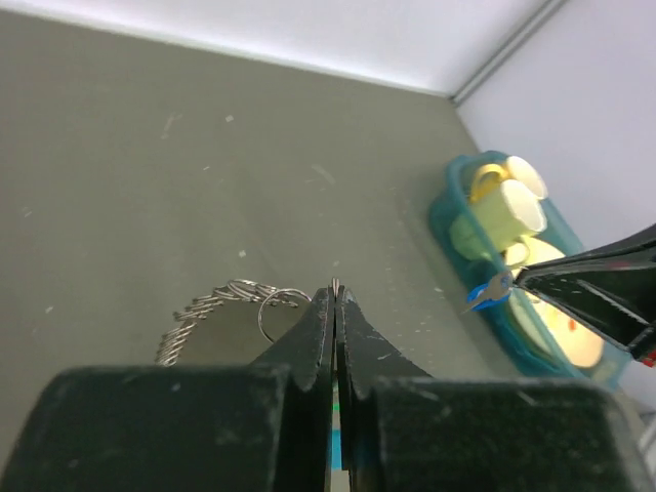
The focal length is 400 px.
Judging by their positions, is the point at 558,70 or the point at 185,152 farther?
the point at 558,70

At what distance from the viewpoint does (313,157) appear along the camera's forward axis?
0.540 meters

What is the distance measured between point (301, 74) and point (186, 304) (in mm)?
423

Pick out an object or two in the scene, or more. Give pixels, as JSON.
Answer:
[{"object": "toothed strap", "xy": [202, 315]}, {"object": "keyring", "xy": [279, 303]}]

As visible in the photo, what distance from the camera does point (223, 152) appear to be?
0.462 meters

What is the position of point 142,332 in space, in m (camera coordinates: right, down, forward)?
(-0.155, 0.070, 0.325)

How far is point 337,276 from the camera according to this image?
0.461m

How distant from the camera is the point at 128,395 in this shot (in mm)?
33

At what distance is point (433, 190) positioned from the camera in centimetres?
65.2

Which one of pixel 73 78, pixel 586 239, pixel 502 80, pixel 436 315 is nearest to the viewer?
pixel 73 78

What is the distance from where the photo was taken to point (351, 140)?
0.602m

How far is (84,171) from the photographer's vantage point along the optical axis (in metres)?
0.364

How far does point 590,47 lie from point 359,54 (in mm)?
413

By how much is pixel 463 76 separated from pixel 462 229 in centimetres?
45.9

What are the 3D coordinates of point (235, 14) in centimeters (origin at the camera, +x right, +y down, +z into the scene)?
(-13.2, -31.1, 53.3)

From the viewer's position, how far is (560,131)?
758 millimetres

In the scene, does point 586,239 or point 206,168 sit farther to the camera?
point 586,239

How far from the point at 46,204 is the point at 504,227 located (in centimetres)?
50.6
